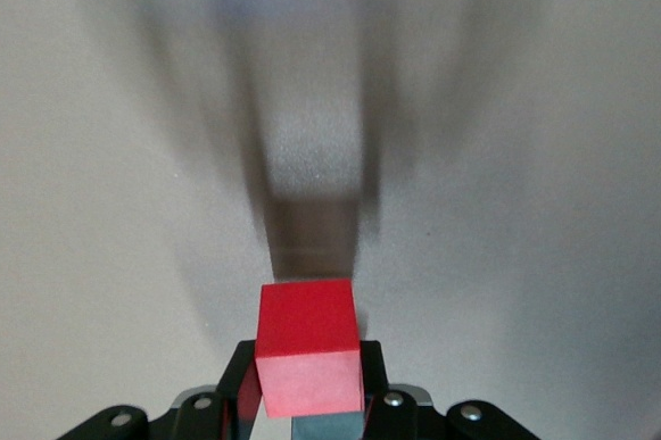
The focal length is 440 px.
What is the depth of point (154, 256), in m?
0.190
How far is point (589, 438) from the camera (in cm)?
28.5
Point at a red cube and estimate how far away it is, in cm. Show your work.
Pixel: (308, 343)
Endpoints: (302, 283), (312, 414)
Span in pixels = sqrt((312 - 302)^2 + (414 - 283)^2) = 131 px
Actual span: about 4.6 cm
Depth = focal length * actual span / span in pixels = 440 * 4.6 / 131 = 15.5 cm
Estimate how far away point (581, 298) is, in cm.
21.0
